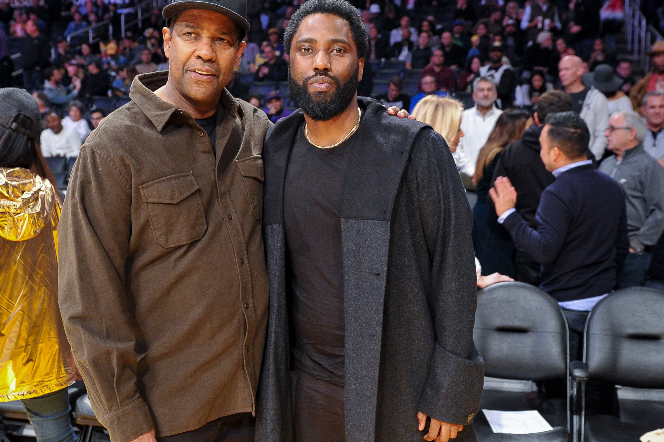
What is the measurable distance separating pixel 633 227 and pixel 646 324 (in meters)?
1.16

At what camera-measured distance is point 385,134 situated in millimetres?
1879

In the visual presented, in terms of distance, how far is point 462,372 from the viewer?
179cm

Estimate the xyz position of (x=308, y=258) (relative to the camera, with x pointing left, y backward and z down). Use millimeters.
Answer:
(66, -1908, 103)

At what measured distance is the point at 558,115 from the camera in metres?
3.52

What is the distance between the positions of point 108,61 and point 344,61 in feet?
39.4

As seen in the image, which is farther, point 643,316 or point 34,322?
point 643,316

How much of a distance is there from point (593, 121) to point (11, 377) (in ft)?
16.8

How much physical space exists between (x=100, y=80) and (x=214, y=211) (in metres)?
9.83

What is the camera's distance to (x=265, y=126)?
84.7 inches

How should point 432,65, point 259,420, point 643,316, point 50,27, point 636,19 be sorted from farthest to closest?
point 50,27
point 636,19
point 432,65
point 643,316
point 259,420

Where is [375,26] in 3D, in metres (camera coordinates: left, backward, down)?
(-0.80, -13.08, -3.59)

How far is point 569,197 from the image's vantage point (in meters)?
3.38

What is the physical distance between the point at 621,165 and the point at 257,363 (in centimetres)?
311

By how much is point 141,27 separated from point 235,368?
15353 millimetres

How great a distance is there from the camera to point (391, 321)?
72.6 inches

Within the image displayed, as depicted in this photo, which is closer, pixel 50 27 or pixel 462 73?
pixel 462 73

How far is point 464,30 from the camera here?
1156 centimetres

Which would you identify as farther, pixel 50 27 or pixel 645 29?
pixel 50 27

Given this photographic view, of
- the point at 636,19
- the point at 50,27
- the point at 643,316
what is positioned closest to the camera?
the point at 643,316

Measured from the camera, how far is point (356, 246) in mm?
1800

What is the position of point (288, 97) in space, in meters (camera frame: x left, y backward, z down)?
(0.65, -10.49, -1.84)

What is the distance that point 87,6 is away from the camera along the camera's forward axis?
15.7 m
